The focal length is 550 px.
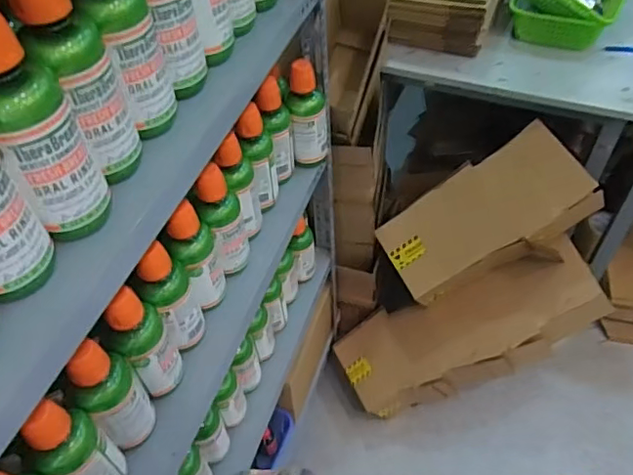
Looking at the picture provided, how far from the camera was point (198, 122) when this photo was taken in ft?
1.990

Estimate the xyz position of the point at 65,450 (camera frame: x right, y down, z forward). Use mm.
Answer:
(-251, 213, 549)

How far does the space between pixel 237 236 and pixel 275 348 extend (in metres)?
0.377

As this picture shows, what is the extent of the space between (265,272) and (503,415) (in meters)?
0.898

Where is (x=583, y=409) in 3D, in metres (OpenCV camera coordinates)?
(0.705, 0.452, 1.445)

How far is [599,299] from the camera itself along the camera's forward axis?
1242mm

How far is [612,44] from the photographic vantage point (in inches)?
49.91

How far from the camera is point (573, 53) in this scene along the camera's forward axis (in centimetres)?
124.3

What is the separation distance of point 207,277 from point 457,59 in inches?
32.92

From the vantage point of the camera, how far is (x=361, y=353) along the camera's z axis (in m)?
1.427

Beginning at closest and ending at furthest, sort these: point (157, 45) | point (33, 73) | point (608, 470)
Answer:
point (33, 73)
point (157, 45)
point (608, 470)

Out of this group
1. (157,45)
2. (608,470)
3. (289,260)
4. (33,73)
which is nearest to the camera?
(33,73)

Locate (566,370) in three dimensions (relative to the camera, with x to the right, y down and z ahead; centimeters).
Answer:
(66.9, 35.7, 146.8)

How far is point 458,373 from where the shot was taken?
131.7 cm

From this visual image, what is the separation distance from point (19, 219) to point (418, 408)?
3.972 ft

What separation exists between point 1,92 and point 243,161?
0.434 m

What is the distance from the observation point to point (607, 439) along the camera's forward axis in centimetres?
142.0

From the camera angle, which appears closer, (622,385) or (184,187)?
(184,187)

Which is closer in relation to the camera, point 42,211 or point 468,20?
point 42,211

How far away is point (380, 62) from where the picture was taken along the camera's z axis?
1.185 m

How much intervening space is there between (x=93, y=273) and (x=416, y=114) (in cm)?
155.6

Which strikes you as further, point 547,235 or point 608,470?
point 608,470

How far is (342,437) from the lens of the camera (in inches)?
56.59
